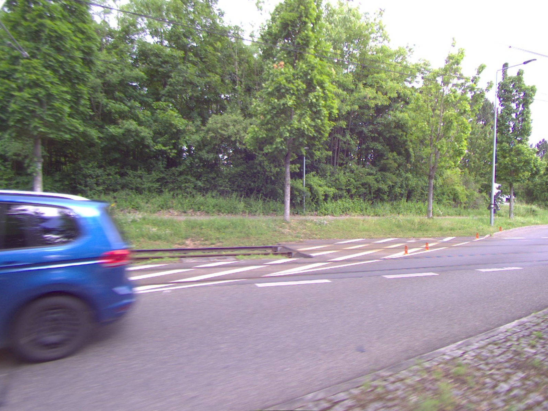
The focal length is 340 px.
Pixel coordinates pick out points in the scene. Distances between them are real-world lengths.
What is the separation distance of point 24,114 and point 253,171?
1170cm

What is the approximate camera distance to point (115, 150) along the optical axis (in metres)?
17.9

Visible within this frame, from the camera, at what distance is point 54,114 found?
38.2ft

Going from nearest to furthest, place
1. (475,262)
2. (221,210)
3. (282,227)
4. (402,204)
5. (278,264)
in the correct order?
(278,264), (475,262), (282,227), (221,210), (402,204)

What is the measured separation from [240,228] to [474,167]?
1394 inches

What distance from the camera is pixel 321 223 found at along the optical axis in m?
16.4

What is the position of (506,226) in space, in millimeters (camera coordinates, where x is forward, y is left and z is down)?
(21546, -15340, 1326)

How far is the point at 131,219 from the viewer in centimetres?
402

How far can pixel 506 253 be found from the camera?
11.0 m

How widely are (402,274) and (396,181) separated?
19146mm

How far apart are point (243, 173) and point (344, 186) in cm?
780

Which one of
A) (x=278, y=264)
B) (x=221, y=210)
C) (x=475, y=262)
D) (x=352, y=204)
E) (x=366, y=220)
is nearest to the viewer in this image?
(x=278, y=264)

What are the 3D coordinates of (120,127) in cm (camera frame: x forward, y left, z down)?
(1701, 753, -369)

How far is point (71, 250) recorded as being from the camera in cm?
348

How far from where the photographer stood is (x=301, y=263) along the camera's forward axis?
8.76 metres

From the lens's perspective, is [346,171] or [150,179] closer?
[150,179]

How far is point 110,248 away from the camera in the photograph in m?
3.69

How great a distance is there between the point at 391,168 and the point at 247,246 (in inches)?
698

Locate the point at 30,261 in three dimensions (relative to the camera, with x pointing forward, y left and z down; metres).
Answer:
(3.28, 2.29, 0.51)

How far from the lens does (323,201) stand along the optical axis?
21.9 m

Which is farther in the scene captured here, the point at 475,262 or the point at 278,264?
the point at 475,262

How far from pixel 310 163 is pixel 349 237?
11.2m

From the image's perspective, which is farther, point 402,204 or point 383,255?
point 402,204
